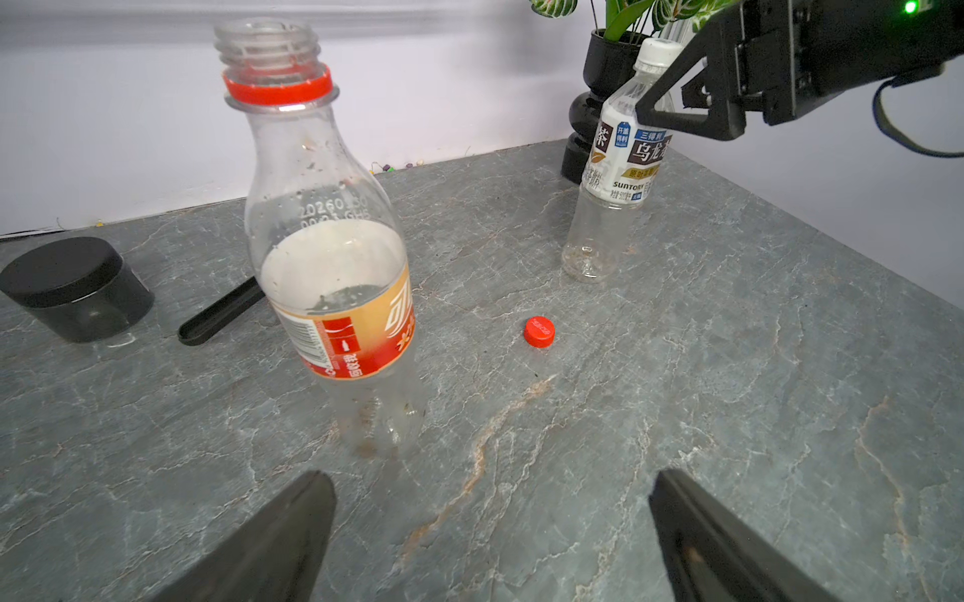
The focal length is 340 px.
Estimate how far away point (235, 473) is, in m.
0.239
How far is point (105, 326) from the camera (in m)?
0.300
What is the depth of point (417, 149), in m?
0.588
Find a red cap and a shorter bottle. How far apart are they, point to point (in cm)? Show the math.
Red cap: pixel (540, 331), depth ≈ 32.4 cm
Shorter bottle: pixel (627, 153), depth ≈ 29.8 cm
Gap in the image plane ≈ 16.6 cm
Depth gap = 32.4 − 29.8 = 2.6 cm
Straight-line distance = √(gap in the image plane² + depth gap²) = √(16.6² + 2.6²) = 16.8 cm
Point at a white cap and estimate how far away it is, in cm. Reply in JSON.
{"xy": [660, 51], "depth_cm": 26.0}
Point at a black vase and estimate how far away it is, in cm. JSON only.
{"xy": [607, 71], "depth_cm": 43.6}
